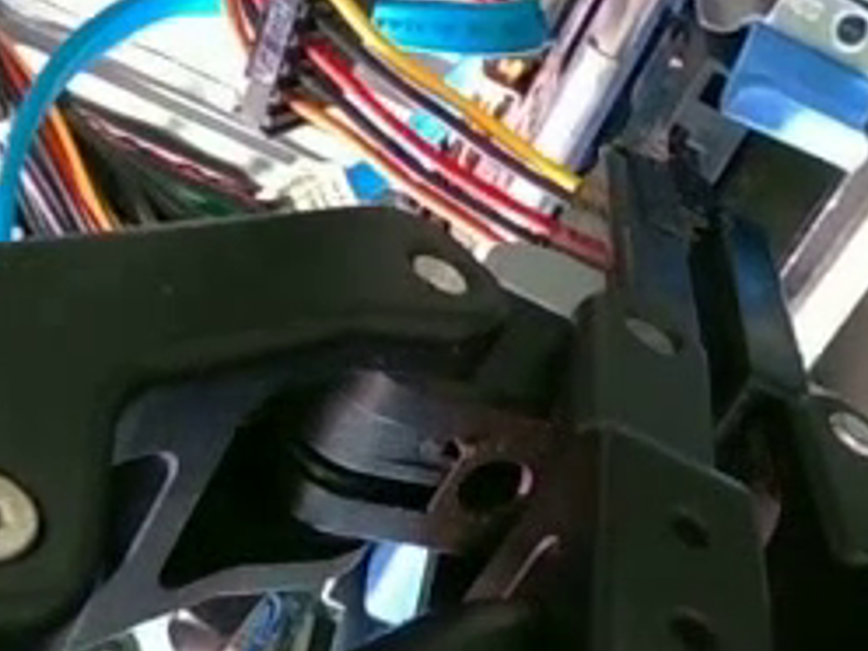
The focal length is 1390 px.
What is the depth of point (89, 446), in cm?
7.9
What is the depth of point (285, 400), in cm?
10.5
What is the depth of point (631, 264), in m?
0.134
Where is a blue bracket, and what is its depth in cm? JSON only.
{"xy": [799, 92], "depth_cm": 14.9}
